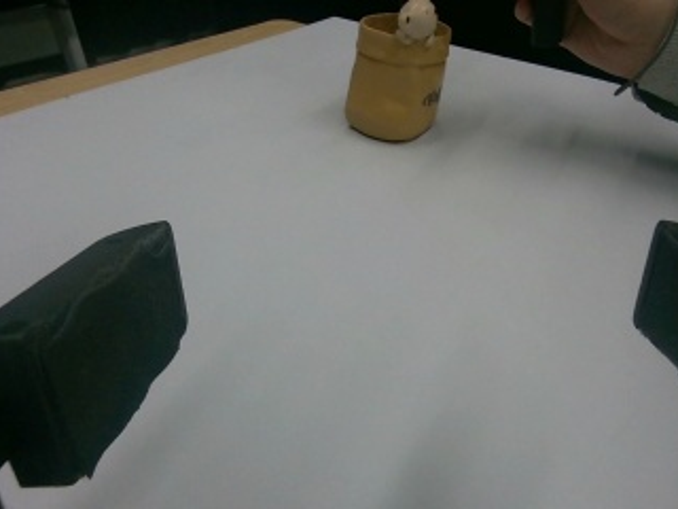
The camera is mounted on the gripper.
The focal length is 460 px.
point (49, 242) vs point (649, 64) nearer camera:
point (49, 242)
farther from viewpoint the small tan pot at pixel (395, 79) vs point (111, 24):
point (111, 24)
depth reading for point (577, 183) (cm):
33
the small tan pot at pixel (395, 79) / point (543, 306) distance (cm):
20
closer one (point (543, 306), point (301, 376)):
point (301, 376)
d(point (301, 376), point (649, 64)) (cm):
32
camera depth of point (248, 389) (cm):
19
